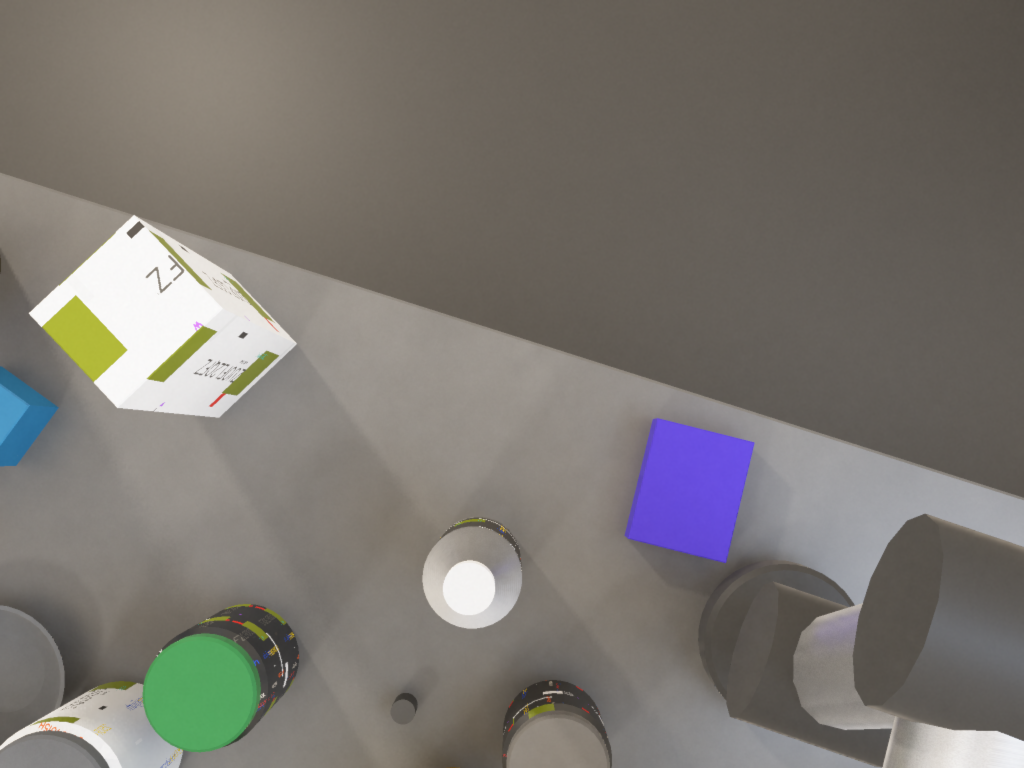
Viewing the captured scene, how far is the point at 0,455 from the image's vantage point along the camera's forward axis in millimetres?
798

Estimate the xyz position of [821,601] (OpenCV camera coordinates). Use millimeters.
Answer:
(188, 132, 694)

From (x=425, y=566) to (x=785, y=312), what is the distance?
1.074 metres

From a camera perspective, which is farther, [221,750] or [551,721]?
[221,750]

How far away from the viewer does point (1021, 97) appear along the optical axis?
167.7 centimetres

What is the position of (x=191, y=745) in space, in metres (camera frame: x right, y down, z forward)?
(-0.196, 0.221, 0.698)

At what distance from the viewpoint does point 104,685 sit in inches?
31.96

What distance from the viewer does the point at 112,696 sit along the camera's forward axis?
2.548ft

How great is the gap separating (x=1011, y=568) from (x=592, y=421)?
0.404 meters

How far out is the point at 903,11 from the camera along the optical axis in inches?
66.31

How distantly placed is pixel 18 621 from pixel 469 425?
35.2cm

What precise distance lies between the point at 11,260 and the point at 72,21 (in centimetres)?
99.0

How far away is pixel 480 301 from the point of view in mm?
1662

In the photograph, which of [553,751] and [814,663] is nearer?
[814,663]

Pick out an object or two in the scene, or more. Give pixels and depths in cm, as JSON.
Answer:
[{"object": "cap", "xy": [404, 708], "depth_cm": 80.5}, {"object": "box", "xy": [689, 490], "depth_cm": 80.7}]

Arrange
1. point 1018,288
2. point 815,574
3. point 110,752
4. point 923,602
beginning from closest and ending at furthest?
point 923,602 → point 110,752 → point 815,574 → point 1018,288

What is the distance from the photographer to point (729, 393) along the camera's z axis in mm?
1654

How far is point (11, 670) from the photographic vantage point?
82.5 cm
